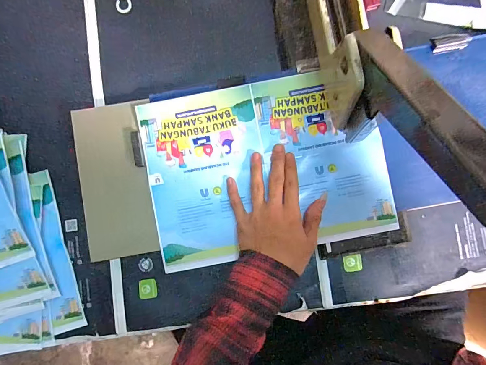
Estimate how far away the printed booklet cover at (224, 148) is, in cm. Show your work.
Edge pixels: (150, 192), (384, 148)
Real size ≈ 30.9 cm
Size in pixels = √((384 - 150)² + (192 - 148)²) = 238 px
Focal length ≈ 310 px
Depth = focal length · real size / size in pixels = 310 · 30.9 / 238 = 40.2 cm
